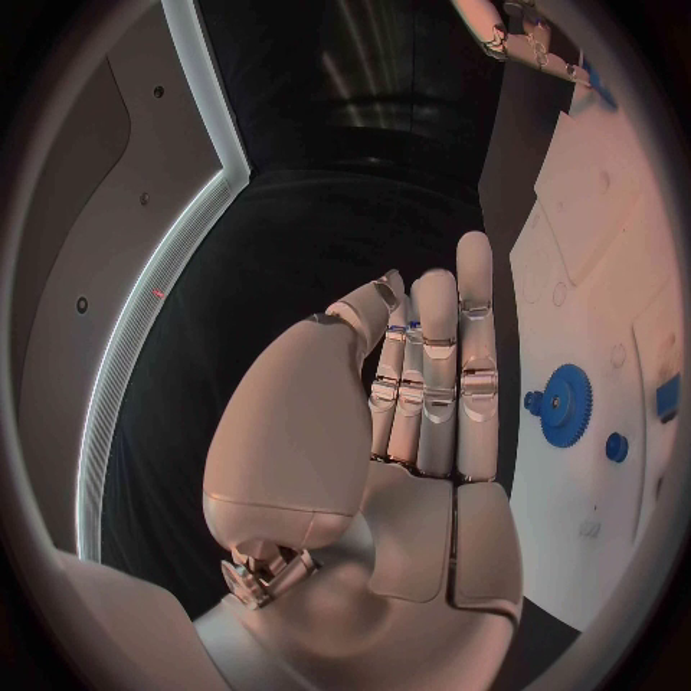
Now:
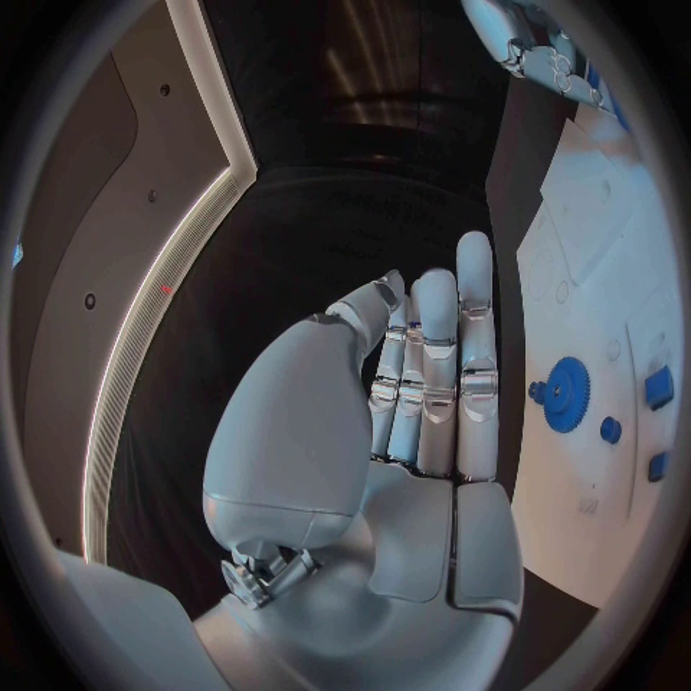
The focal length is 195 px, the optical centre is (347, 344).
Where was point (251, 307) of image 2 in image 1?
[242, 311]
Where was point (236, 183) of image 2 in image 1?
[229, 186]
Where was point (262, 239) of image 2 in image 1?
[254, 243]
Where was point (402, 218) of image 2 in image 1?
[394, 221]
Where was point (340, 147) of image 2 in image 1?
[333, 150]
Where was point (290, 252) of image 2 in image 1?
[281, 256]
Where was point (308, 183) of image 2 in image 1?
[301, 186]
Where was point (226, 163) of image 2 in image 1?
[219, 165]
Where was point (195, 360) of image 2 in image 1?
[186, 365]
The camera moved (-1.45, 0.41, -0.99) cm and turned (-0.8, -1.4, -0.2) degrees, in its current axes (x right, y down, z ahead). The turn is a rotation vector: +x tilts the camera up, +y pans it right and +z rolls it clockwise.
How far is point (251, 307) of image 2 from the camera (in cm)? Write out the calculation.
In image 1: (242, 311)
Lens distortion: too large to triangulate
Depth ~ 76.0 cm
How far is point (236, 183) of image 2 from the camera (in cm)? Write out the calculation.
In image 1: (229, 186)
Lens distortion: too large to triangulate
Depth ~ 111.3 cm
